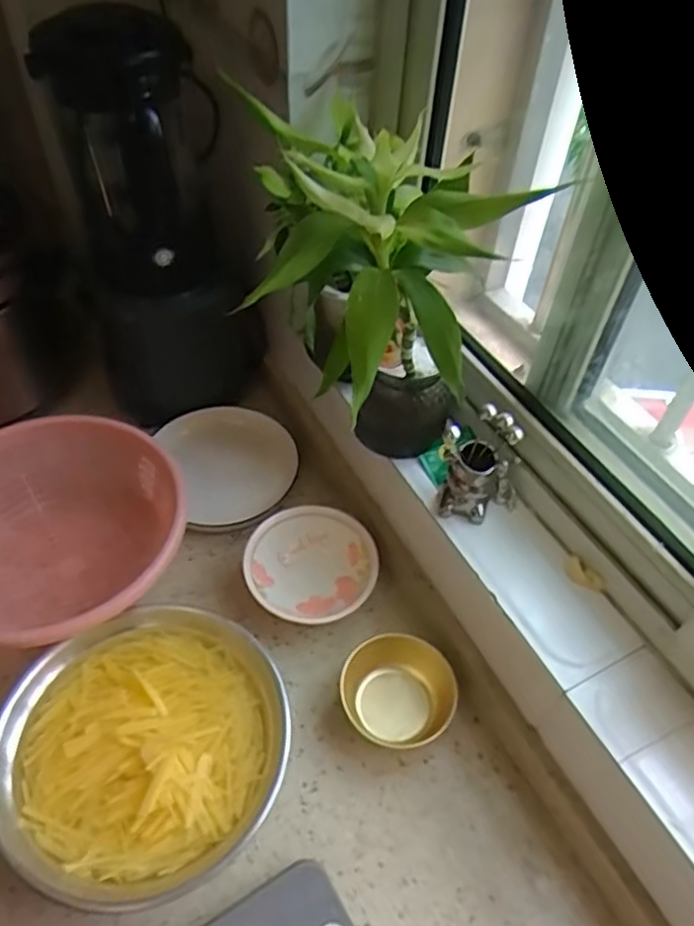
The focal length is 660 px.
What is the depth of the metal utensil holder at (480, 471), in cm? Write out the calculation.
Edges: (489, 403), (470, 522)
Real size ≈ 11.9 cm
Apparent size = sqrt((489 - 470)^2 + (522 - 403)^2) = 121 px
Distance from the camera = focal length * real size / apparent size = 660 * 11.9 / 121 = 64.9 cm
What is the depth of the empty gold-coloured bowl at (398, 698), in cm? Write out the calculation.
Edges: (338, 691), (458, 691)
Real size ≈ 12.4 cm
Apparent size = 458 - 338 = 120 px
Distance from the camera = focal length * real size / apparent size = 660 * 12.4 / 120 = 68.2 cm
